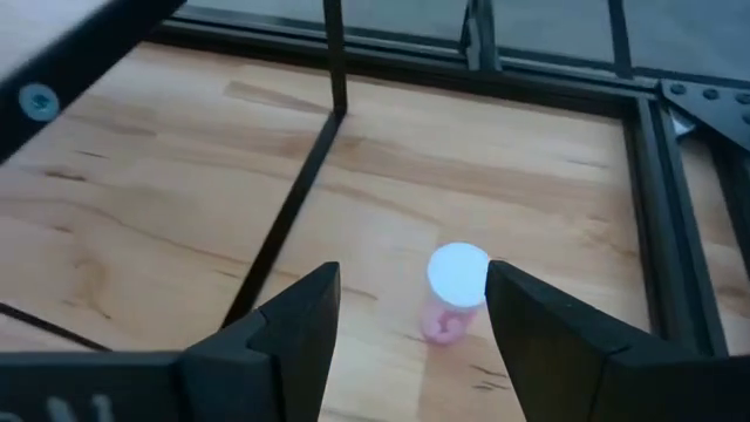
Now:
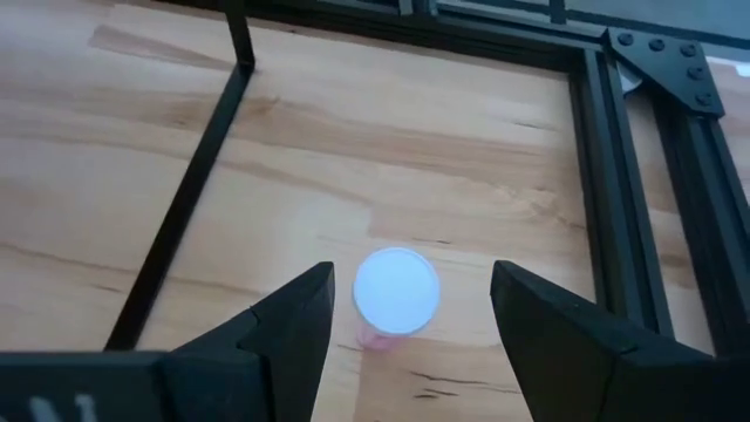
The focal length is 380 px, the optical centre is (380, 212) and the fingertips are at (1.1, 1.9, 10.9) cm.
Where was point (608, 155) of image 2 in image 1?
[661, 190]
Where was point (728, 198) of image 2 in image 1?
out of view
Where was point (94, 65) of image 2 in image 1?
[226, 109]
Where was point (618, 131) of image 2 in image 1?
[670, 170]
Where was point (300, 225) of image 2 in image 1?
[379, 237]
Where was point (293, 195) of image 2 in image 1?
[373, 212]
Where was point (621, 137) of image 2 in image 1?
[674, 175]
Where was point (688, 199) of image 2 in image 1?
[746, 235]
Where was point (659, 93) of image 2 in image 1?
[714, 136]
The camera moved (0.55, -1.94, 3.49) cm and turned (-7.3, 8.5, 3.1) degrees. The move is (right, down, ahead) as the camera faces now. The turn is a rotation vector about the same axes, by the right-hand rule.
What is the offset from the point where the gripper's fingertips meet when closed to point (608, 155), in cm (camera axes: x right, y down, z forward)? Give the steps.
Match in image 1: (661, 190)
Lens distortion: small
Corrected for the turn = (661, 190) rotated by (7.3, -8.5, -3.1) degrees = (583, 132)
Parallax in x = 583 − 608 = -25 px
Pixels from centre = 583 − 380 = 203 px
Depth = (focal length × move right − pixels from centre × move ahead) / parallax = (380 × 0.55 − 203 × 3.49) / (-25) = (209 − 708.47) / (-25) = -499.47 / (-25) = 20.0 cm
Right of the camera = (x − centre x) × depth / focal length = (608 − 380) × 20.0 / 380 = 12.0 cm
Down from the camera = (y − centre y) × depth / focal length = (155 − 212) × 20.0 / 380 = -3.0 cm
From the fingertips = (right, down, depth) − fingertips = (12.0, -3.0, 20.0) − (1.1, 1.9, 10.9) = (10.9, -4.9, 9.1) cm
Between the fingers? no
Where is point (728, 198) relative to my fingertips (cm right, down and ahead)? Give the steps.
Match in image 1: out of view, so can't triangulate
Estimated depth ≈ 19.5 cm
Right of the camera ≈ 18.1 cm
Down from the camera ≈ -0.7 cm
From the fingertips = (right, down, depth) − fingertips = (18.1, -0.7, 19.5) − (1.1, 1.9, 10.9) = (17.0, -2.6, 8.6) cm
Between the fingers? no
